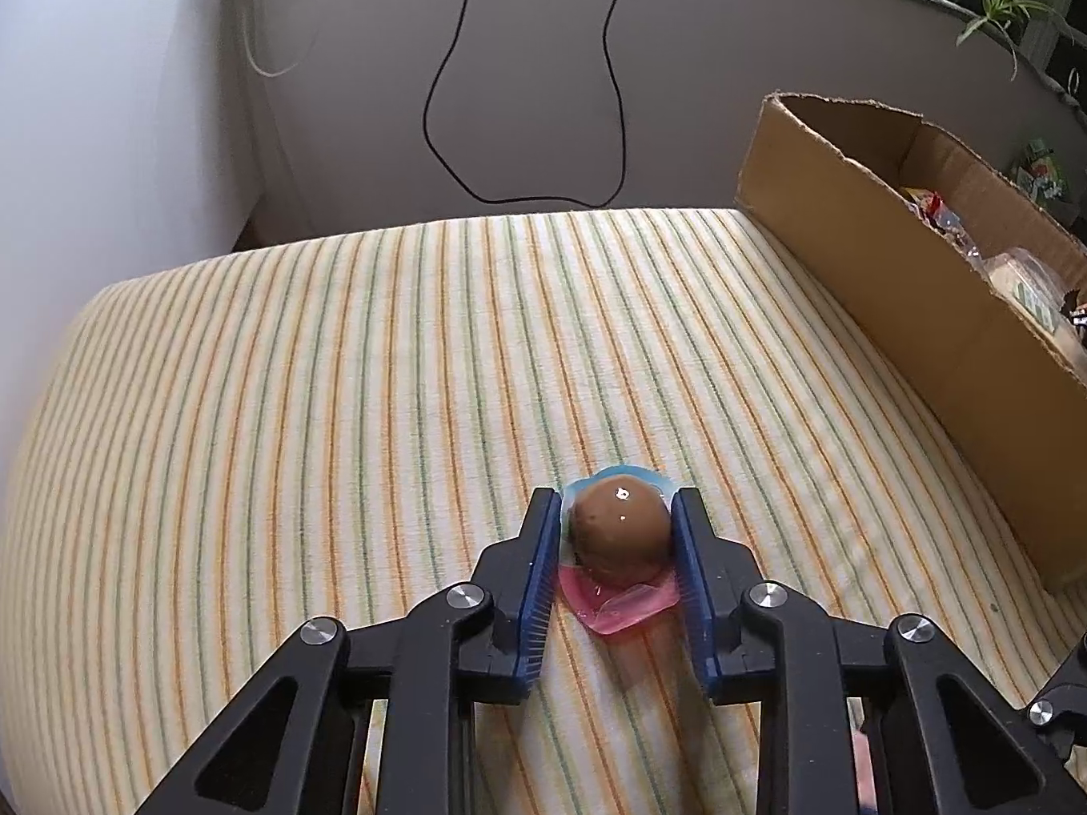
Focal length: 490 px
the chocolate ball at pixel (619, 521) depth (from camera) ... 110 mm
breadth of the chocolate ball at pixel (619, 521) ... 24 mm
